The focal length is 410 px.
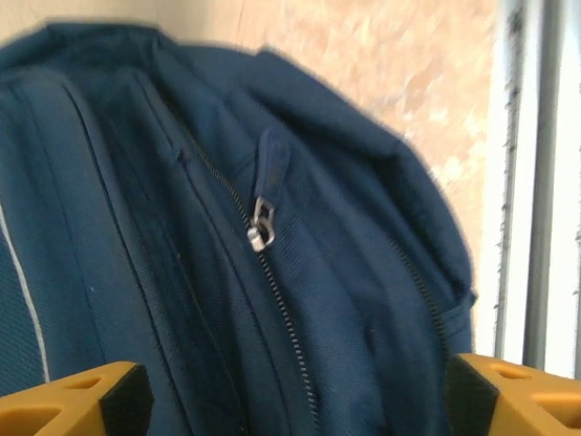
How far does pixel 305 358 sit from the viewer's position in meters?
0.130

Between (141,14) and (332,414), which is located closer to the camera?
(332,414)

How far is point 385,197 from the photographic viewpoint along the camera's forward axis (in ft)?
0.525

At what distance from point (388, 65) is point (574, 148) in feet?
0.345

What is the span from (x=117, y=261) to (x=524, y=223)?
0.188m

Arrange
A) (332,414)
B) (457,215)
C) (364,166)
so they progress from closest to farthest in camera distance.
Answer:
(332,414) < (364,166) < (457,215)

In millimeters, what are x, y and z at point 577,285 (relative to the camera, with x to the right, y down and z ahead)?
(137, 32, 193)

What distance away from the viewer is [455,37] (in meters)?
0.227

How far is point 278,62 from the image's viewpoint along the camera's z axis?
17.4 centimetres

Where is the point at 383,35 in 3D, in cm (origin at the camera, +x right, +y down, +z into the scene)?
(5.4, -10.6, 23.7)

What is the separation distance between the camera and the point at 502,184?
0.208 m

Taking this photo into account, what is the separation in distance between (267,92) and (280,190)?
0.046 meters

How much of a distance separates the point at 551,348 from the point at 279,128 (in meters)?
0.163

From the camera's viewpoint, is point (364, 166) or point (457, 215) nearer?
point (364, 166)

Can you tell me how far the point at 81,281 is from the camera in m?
0.142

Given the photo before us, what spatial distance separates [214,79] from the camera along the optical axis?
171mm

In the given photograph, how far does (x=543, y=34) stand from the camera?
0.221m

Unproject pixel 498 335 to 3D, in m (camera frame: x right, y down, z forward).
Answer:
(0.101, 0.057, 0.196)

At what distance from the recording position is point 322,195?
0.488 feet

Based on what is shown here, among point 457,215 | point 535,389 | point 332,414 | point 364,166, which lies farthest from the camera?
point 457,215

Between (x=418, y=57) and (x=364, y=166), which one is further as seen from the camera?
(x=418, y=57)

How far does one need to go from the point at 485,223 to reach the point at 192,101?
0.153 metres
